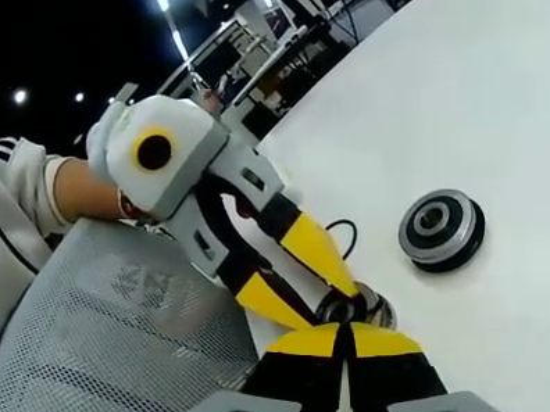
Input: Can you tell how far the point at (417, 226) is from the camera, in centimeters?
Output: approximately 13.0 centimeters
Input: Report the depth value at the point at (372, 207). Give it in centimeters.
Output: approximately 20.0 centimeters
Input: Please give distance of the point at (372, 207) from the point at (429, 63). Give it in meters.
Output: approximately 0.206 meters
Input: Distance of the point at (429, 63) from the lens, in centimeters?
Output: approximately 27.1 centimeters
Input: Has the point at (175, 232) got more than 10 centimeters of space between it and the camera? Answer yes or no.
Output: yes
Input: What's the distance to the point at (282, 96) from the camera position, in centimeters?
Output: approximately 375.4 centimeters
